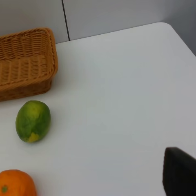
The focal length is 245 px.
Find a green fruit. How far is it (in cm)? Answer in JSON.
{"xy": [33, 120], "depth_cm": 43.6}
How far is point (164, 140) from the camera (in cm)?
43.1
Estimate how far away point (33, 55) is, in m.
0.656
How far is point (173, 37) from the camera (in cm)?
62.8
